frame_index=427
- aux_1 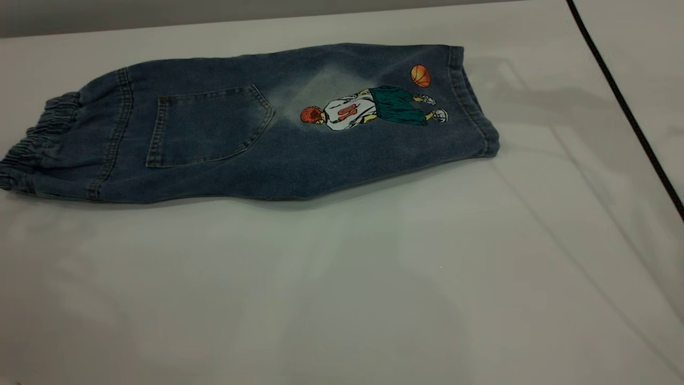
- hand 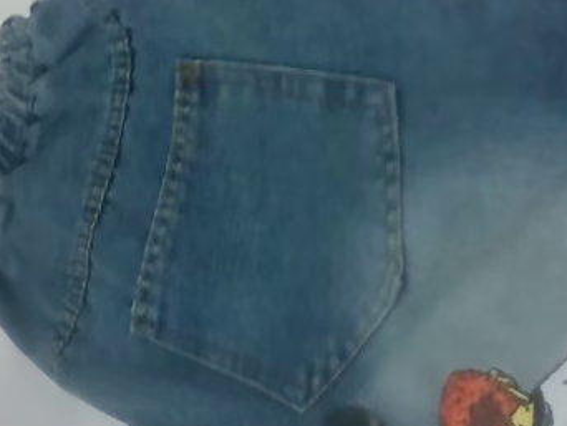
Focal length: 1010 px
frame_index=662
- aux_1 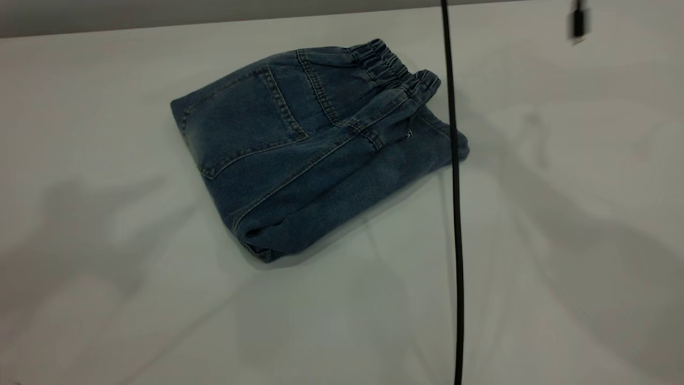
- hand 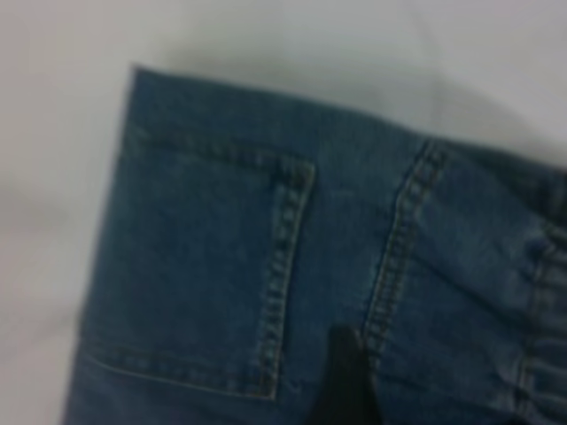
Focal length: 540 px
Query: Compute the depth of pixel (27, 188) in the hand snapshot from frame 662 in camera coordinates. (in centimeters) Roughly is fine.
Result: Approx. 32 cm.
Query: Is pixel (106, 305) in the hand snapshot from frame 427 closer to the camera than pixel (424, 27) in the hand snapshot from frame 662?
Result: No.
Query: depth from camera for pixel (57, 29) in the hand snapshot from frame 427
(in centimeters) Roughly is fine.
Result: Approx. 47 cm.
